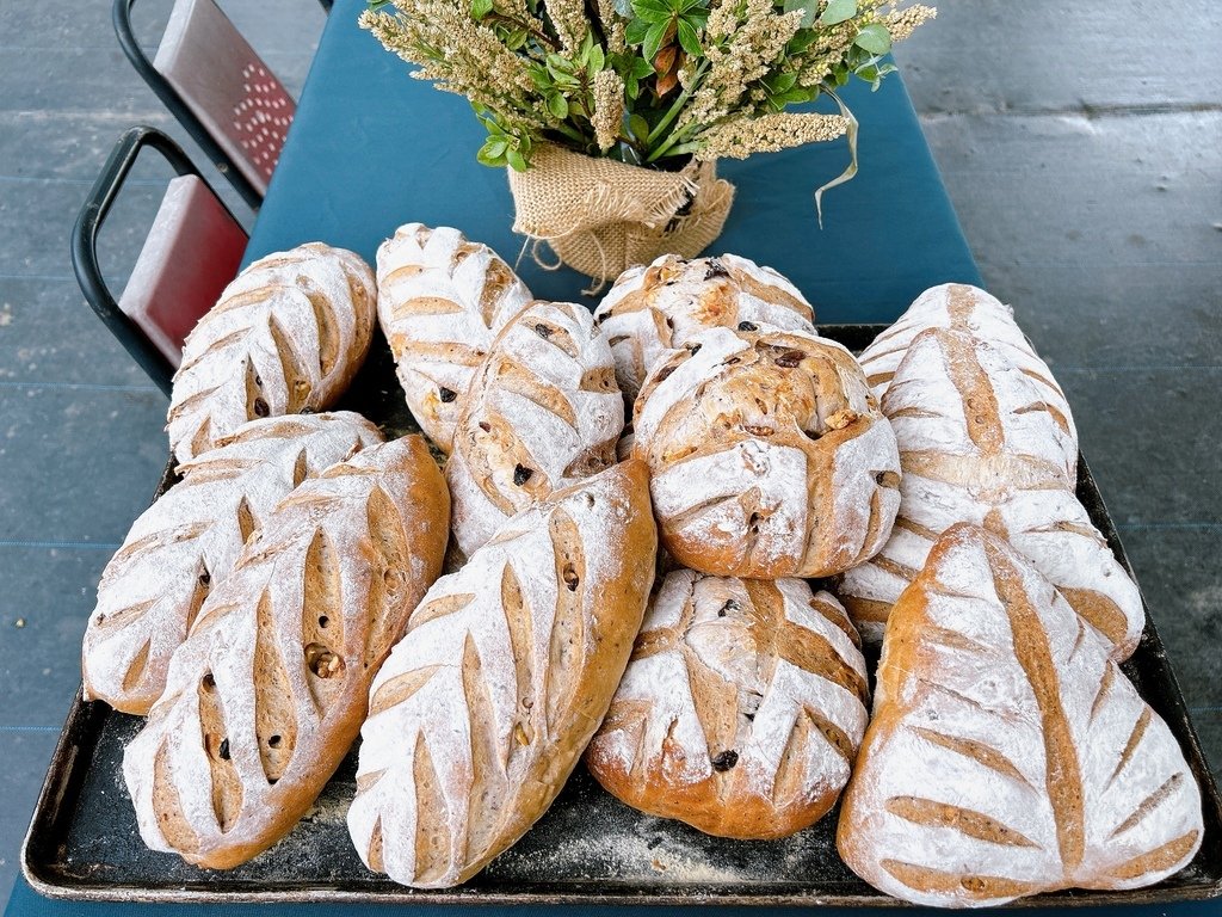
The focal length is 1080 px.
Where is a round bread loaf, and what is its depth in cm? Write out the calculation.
Position in the image: (736, 707)
Edges: (640, 807), (837, 602)
Apparent span = √((837 − 640)² + (807 − 602)²) = 284 px
Physical span ≈ 16.3 cm
Depth = focal length × physical span ÷ apparent span = 1080 × 16.3 ÷ 284 = 62.0 cm
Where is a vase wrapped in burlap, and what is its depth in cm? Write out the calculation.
Position in the image: (617, 210)
Edges: (514, 203), (724, 215)
Apparent span = √((724 − 514)² + (215 − 203)²) = 210 px
Physical span ≈ 15.8 cm
Depth = focal length × physical span ÷ apparent span = 1080 × 15.8 ÷ 210 = 81.3 cm
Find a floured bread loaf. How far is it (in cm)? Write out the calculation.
Position in the image: (289, 657)
Edges: (167, 851), (420, 437)
Apparent span = √((420 − 167)² + (851 − 437)²) = 485 px
Physical span ≈ 28.0 cm
Depth = focal length × physical span ÷ apparent span = 1080 × 28.0 ÷ 485 = 62.4 cm
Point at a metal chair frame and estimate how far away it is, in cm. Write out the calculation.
Position in the image: (90, 244)
Edges: (125, 131), (141, 368)
Apparent span = √((141 − 125)² + (368 − 131)²) = 238 px
Physical span ≈ 18.8 cm
Depth = focal length × physical span ÷ apparent span = 1080 × 18.8 ÷ 238 = 85.3 cm
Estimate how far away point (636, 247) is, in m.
0.89
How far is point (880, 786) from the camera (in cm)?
59.9
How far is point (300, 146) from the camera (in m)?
1.07
